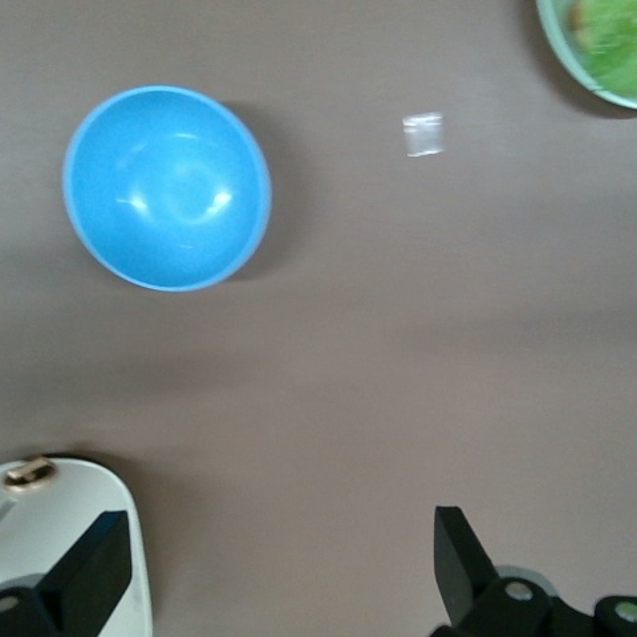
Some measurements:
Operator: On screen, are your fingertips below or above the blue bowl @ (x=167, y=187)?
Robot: Below.
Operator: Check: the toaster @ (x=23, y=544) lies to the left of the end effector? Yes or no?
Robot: Yes
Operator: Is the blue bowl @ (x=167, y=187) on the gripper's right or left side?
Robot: Left.
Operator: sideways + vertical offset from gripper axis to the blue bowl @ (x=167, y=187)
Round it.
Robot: 10 cm left and 14 cm up.
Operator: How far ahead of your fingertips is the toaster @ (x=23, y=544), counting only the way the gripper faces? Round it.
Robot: 17 cm forward.
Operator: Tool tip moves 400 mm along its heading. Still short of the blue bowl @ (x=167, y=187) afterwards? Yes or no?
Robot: No
